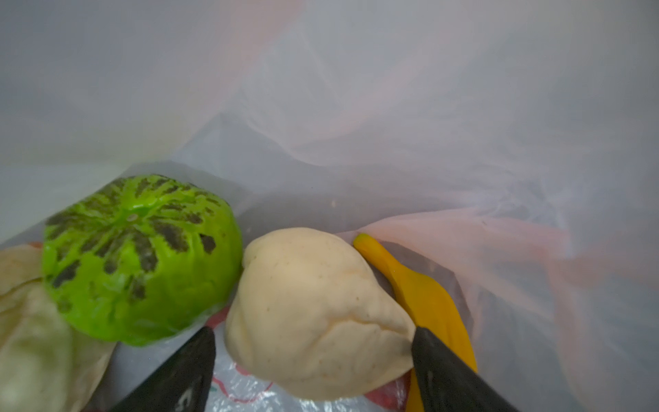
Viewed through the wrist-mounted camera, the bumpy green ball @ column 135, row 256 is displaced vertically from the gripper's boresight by 3 centimeters up.
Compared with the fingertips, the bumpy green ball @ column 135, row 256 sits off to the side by 6 centimeters to the left.
